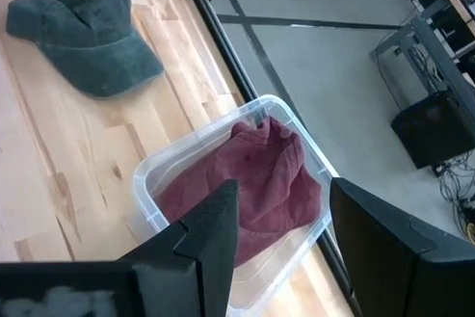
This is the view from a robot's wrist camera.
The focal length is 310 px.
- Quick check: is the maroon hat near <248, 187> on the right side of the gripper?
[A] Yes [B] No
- [B] No
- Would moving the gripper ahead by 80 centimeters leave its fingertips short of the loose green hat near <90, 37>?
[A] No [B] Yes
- [A] No
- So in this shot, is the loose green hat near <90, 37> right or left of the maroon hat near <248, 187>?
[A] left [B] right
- [A] left
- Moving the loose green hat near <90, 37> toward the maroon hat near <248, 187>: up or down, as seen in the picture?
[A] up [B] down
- [B] down
